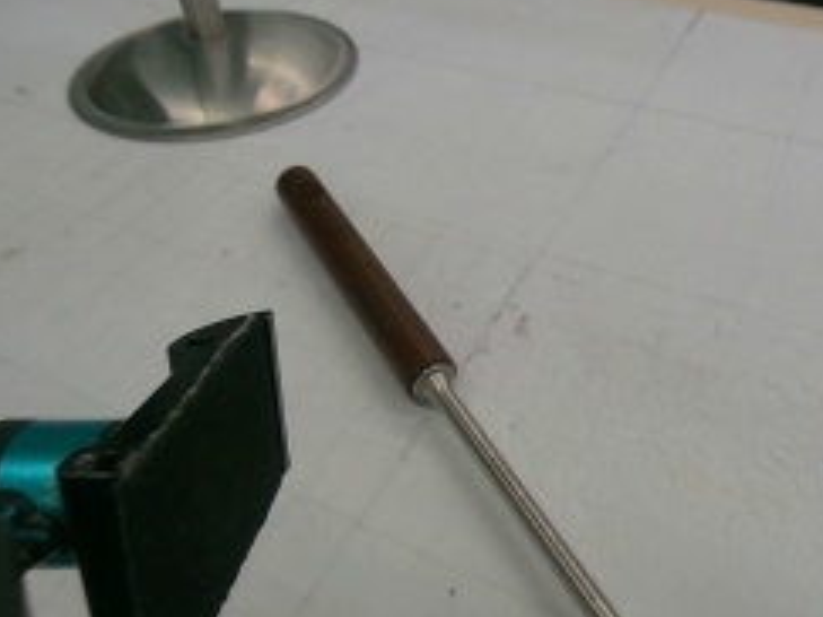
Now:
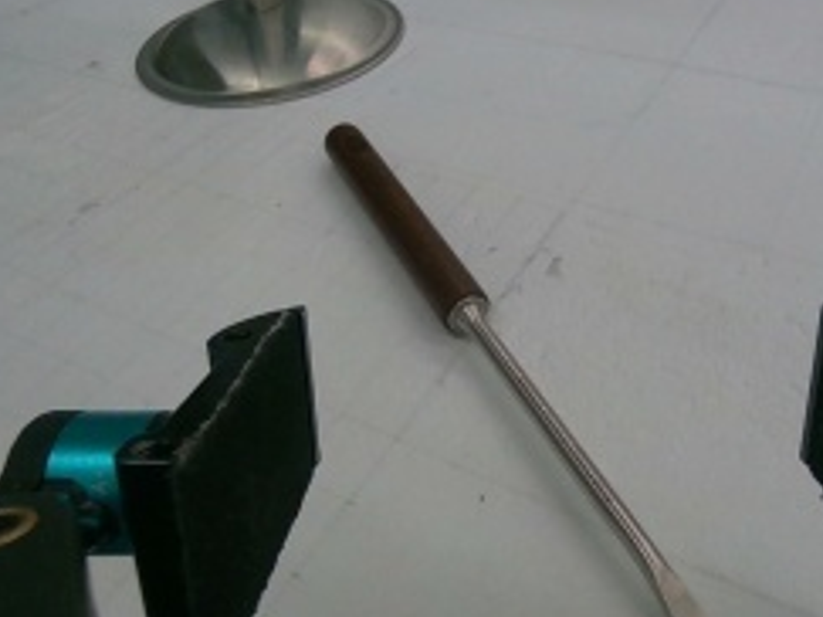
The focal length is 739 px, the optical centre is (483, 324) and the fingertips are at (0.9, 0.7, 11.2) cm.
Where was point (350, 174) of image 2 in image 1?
[303, 220]
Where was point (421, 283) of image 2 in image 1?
[381, 343]
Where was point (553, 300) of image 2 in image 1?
[522, 363]
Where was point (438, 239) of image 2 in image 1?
[398, 294]
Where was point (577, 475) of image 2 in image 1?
[555, 565]
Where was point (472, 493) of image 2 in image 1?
[441, 586]
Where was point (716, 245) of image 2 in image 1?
[688, 302]
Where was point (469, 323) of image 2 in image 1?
[434, 392]
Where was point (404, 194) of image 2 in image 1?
[362, 244]
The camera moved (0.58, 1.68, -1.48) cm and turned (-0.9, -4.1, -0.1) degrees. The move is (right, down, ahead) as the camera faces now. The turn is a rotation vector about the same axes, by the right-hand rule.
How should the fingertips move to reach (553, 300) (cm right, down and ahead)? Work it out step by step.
In image 1: (522, 363)
Lens distortion: small
Without the rotation = (522, 363) rotated by (0.9, 4.1, 0.1) degrees = (575, 352)
Disparity in y = 352 - 300 = 52 px
Pixels from centre = 352 - 324 = 28 px
Depth = (focal length × move down - pixels from centre × move ahead) / disparity = (739 × 1.68 - 28 × (-1.48)) / 52 = (1241.52 - (-41.44)) / 52 = 1282.96 / 52 = 24.7 cm
Right of the camera = (x - centre x) × depth / focal length = (553 - 483) × 24.7 / 739 = 2.3 cm
Down from the camera = (y - centre y) × depth / focal length = (300 - 324) × 24.7 / 739 = -0.8 cm
From the fingertips = (right, down, depth) - fingertips = (2.3, -0.8, 24.7) - (0.9, 0.7, 11.2) = (1.4, -1.5, 13.5) cm
Between the fingers? no
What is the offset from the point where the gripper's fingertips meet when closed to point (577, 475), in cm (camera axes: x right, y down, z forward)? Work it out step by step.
In image 1: (555, 565)
Lens distortion: small
Without the rotation = (555, 565) rotated by (0.9, 4.1, 0.1) degrees = (608, 555)
Disparity in y = 555 - 475 = 80 px
Pixels from centre = 555 - 324 = 231 px
Depth = (focal length × move down - pixels from centre × move ahead) / disparity = (739 × 1.68 - 231 × (-1.48)) / 80 = (1241.52 - (-341.88)) / 80 = 1583.4 / 80 = 19.8 cm
Right of the camera = (x - centre x) × depth / focal length = (577 - 483) × 19.8 / 739 = 2.5 cm
Down from the camera = (y - centre y) × depth / focal length = (475 - 324) × 19.8 / 739 = 4.0 cm
From the fingertips = (right, down, depth) - fingertips = (2.5, 4.0, 19.8) - (0.9, 0.7, 11.2) = (1.6, 3.3, 8.6) cm
Between the fingers? no
